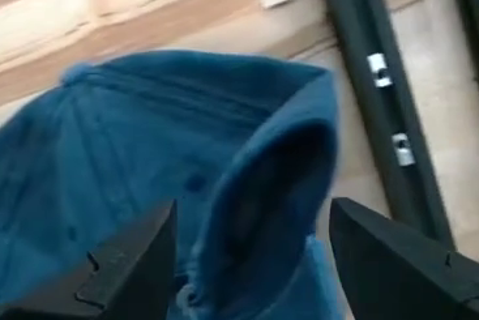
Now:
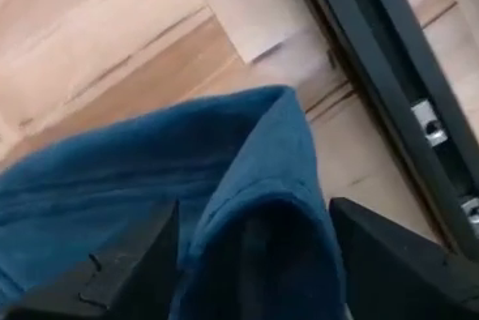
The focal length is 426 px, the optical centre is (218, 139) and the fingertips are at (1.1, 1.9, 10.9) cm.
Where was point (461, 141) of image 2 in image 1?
[399, 90]
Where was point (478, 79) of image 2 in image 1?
[429, 58]
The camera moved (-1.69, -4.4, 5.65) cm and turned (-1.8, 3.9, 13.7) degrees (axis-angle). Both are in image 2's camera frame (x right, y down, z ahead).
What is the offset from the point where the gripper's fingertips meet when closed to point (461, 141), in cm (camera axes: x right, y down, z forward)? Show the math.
Match in image 1: (399, 90)
Lens distortion: small
Without the rotation = (399, 90) rotated by (1.8, -3.9, -13.7) degrees = (349, 41)
Disparity in x = 349 - 461 = -112 px
Pixels from centre = 349 - 218 = 131 px
Depth = (focal length * move right - pixels from centre * move ahead) / disparity = (426 * (-1.69) - 131 * 5.65) / (-112) = (-719.94 - 740.15) / (-112) = -1460.09 / (-112) = 13.0 cm
Right of the camera = (x - centre x) * depth / focal length = (461 - 218) * 13.0 / 426 = 7.4 cm
Down from the camera = (y - centre y) * depth / focal length = (141 - 139) * 13.0 / 426 = 0.1 cm
From the fingertips = (right, down, depth) - fingertips = (7.4, 0.1, 13.0) - (1.1, 1.9, 10.9) = (6.3, -1.8, 2.1) cm
Would the fingertips close on that exact spot? no
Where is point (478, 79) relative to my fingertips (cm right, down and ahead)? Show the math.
Match in image 1: (429, 58)
Lens distortion: small
Without the rotation = (429, 58) rotated by (1.8, -3.9, -13.7) degrees = (370, 3)
Disparity in x = 370 - 478 = -108 px
Pixels from centre = 370 - 218 = 152 px
Depth = (focal length * move right - pixels from centre * move ahead) / disparity = (426 * (-1.69) - 152 * 5.65) / (-108) = (-719.94 - 858.8) / (-108) = -1578.74 / (-108) = 14.6 cm
Right of the camera = (x - centre x) * depth / focal length = (478 - 218) * 14.6 / 426 = 8.9 cm
Down from the camera = (y - centre y) * depth / focal length = (79 - 139) * 14.6 / 426 = -2.1 cm
From the fingertips = (right, down, depth) - fingertips = (8.9, -2.1, 14.6) - (1.1, 1.9, 10.9) = (7.8, -4.0, 3.7) cm
Would the fingertips close on that exact spot? no
